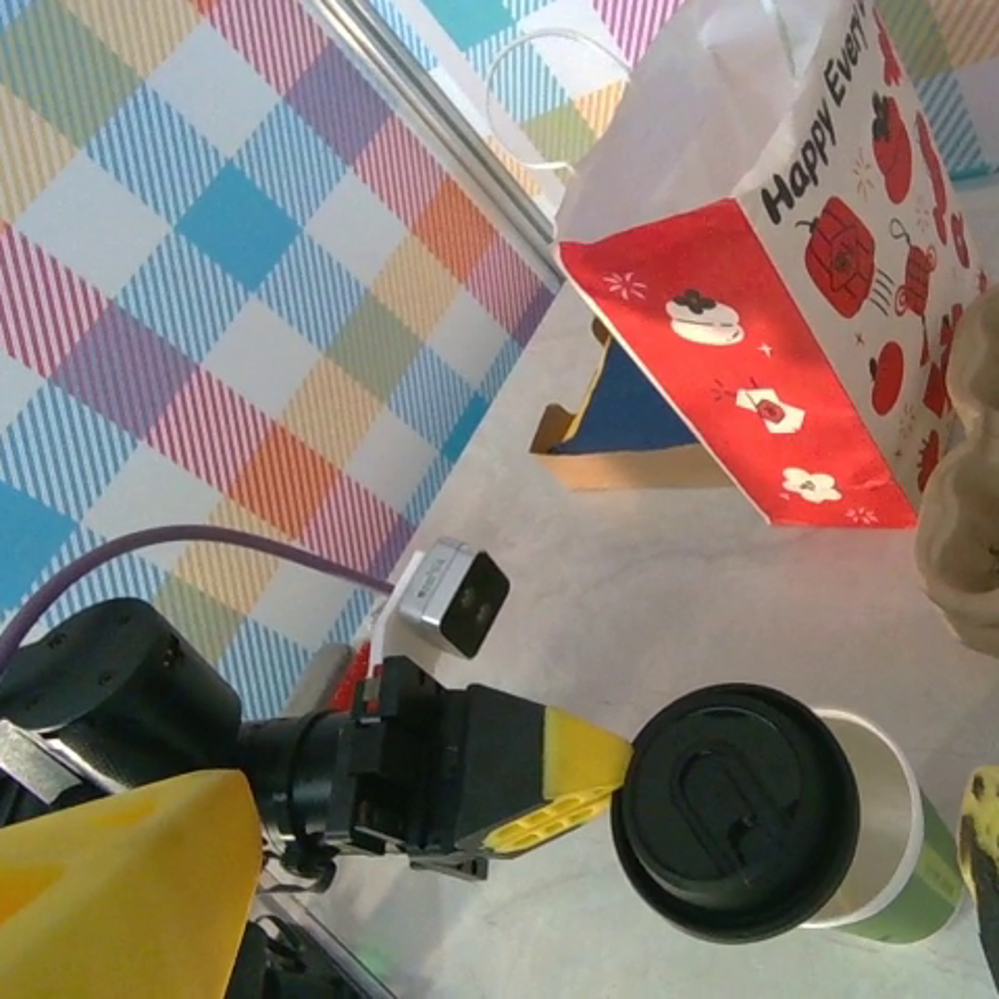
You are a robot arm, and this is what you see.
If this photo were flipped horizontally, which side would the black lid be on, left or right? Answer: Left.
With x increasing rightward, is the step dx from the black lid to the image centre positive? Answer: No.
